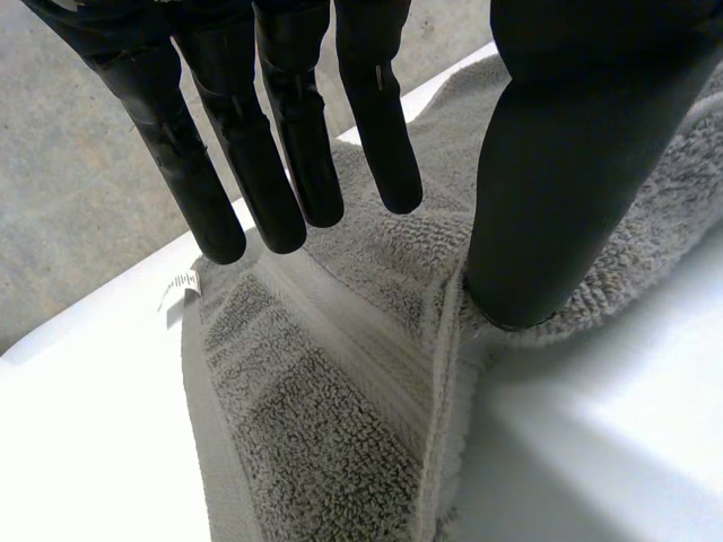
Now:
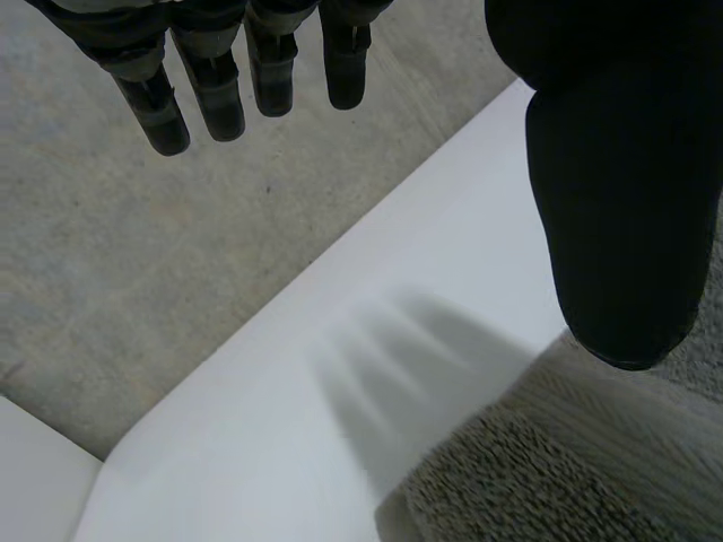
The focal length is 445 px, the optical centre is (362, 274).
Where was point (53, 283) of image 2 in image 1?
out of view
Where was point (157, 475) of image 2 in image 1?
[49, 355]
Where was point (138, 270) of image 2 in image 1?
[56, 194]
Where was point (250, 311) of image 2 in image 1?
[154, 246]
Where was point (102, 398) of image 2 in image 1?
[6, 301]
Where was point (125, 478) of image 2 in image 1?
[20, 361]
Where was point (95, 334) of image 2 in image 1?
[8, 244]
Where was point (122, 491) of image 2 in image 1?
[16, 368]
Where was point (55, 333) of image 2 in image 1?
out of view
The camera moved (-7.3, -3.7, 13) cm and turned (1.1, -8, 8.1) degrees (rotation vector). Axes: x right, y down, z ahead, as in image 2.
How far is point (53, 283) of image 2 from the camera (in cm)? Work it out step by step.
Same point in image 1: out of view, so can't triangulate
Depth by eye: about 47.1 cm
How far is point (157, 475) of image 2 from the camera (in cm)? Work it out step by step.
Same point in image 1: (49, 355)
Lens distortion: small
With the camera's turn undone = (49, 355) rotated by (-1.1, 8, -8.1) degrees = (146, 393)
Shift in y = 393 - 475 = -82 px
Pixels from centre = 393 - 274 = 119 px
Depth = (focal length * move down - pixels from centre * move ahead) / shift = (445 * (-3.7) - 119 * 13) / (-82) = (-1646.5 - 1547) / (-82) = -3193.5 / (-82) = 38.9 cm
